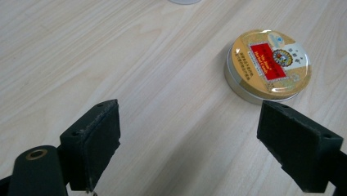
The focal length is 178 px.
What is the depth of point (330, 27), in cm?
20.6
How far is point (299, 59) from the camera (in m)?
0.156
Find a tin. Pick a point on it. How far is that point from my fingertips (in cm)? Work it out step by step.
Where the fingertips would meet: pixel (188, 110), depth: about 11.4 cm
Tin: pixel (267, 66), depth: about 15.2 cm
Forward = object depth - fingertip depth = 15.2 - 11.4 = 3.8 cm
Right of the fingertips: about 7.1 cm
Down from the fingertips: about -3.5 cm
Straight-line distance = sqrt(forward^2 + right^2 + down^2) = sqrt(3.8^2 + 7.1^2 + (-3.5)^2) = 8.8 cm
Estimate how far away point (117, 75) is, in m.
0.168
